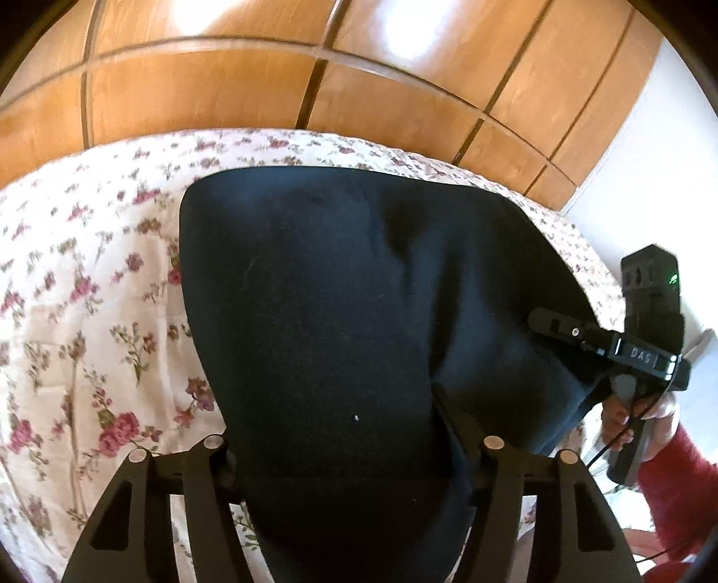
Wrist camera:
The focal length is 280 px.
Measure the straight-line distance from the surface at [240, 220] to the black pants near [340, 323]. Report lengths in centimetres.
Approximately 8.8cm
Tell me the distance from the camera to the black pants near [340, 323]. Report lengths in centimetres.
Approximately 11.9cm
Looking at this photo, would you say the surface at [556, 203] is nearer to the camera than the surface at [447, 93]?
No
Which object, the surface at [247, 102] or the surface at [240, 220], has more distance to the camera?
The surface at [247, 102]
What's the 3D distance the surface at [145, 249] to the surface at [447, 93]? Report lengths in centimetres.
Approximately 57.8cm
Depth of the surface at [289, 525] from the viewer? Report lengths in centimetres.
Approximately 6.7cm
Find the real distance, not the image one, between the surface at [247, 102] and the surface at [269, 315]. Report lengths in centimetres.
Approximately 41.5cm
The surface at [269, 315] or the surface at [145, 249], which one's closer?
The surface at [269, 315]
